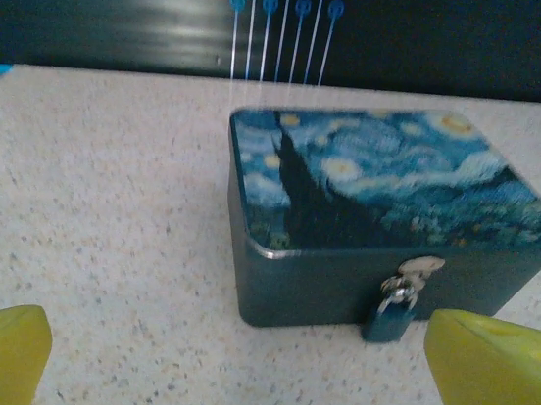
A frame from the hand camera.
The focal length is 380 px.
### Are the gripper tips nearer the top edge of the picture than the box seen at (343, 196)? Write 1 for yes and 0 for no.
0

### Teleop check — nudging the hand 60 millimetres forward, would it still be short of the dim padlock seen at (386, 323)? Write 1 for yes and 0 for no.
1

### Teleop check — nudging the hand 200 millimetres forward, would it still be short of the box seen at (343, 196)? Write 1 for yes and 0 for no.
0

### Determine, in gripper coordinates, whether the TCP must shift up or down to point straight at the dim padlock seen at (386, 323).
Down

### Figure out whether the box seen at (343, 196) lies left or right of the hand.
Right

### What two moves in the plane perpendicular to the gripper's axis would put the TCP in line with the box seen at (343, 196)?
Right by 57 millimetres / down by 25 millimetres

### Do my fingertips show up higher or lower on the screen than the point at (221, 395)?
Higher

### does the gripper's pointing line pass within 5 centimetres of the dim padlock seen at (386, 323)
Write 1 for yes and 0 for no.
0

